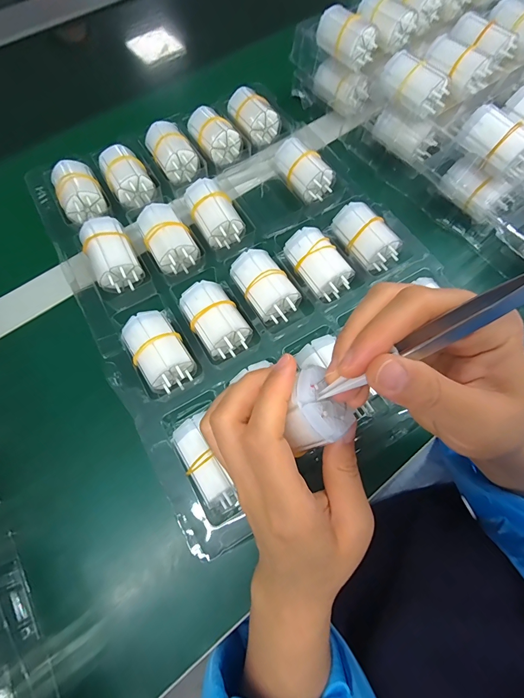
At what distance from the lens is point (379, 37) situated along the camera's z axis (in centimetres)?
35.4

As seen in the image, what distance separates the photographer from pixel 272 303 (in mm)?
275

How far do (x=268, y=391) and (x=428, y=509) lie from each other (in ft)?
0.816

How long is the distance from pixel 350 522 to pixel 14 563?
228 mm

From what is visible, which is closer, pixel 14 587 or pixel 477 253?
pixel 14 587

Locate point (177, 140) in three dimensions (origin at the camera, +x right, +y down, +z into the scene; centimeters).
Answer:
(-8.6, -21.3, 34.2)

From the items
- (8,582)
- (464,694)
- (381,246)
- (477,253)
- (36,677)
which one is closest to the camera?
(464,694)

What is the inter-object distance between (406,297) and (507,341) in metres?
0.047

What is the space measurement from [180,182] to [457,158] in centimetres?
27.0

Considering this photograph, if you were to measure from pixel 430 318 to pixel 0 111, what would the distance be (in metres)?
1.458

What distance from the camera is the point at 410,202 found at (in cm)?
34.8

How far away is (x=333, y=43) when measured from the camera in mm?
347

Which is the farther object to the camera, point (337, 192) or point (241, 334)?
point (337, 192)

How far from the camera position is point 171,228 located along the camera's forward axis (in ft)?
0.976

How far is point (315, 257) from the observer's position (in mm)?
282

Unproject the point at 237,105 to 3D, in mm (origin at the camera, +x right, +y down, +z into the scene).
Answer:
(-27, -266, 366)

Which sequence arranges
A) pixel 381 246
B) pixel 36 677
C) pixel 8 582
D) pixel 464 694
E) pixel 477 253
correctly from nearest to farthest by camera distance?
pixel 464 694, pixel 36 677, pixel 8 582, pixel 381 246, pixel 477 253

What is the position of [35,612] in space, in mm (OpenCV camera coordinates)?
(-149, 173, 221)

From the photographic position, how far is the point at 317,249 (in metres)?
0.284

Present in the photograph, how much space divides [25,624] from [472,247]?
0.461 metres

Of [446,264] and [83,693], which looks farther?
[446,264]

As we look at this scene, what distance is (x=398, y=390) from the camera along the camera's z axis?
13.7 cm

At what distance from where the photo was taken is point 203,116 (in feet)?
1.169
